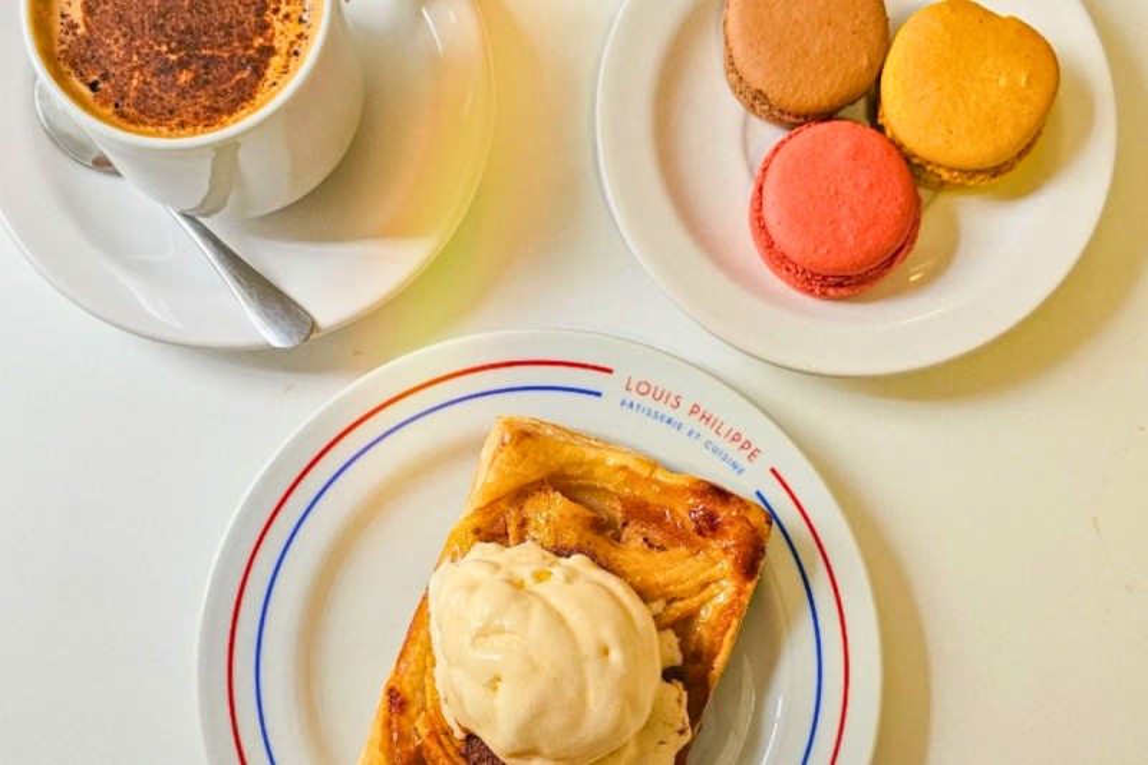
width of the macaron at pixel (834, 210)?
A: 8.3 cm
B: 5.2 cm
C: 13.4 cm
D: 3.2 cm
B
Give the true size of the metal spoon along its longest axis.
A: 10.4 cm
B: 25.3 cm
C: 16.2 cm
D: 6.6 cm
A
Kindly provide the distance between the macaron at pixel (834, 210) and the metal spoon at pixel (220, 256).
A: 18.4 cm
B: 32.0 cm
A
